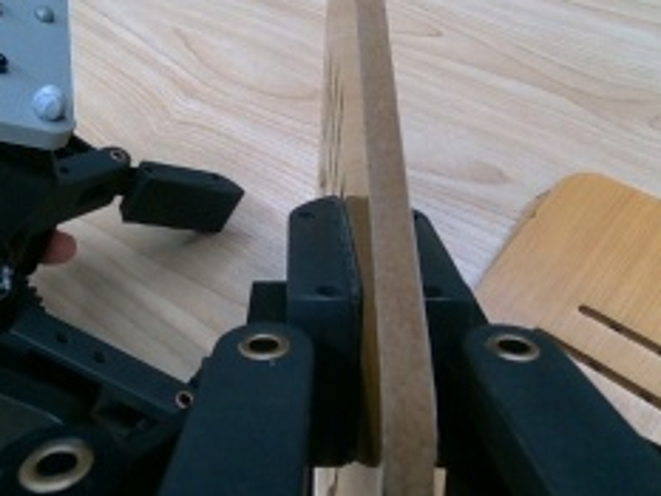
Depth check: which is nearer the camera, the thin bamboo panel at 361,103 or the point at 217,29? the thin bamboo panel at 361,103
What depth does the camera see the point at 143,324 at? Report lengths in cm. 22.1cm
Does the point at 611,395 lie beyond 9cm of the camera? yep
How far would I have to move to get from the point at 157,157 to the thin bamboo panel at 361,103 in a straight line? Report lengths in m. 0.189m
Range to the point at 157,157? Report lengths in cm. 26.7cm
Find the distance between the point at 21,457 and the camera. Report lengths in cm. 5.8cm
